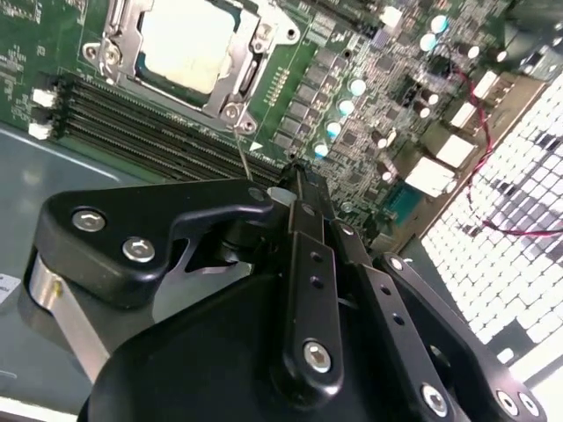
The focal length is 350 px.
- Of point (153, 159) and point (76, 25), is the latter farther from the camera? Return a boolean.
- False
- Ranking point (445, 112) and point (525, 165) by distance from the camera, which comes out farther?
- Point (445, 112).
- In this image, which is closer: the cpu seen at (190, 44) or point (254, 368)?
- Point (254, 368).
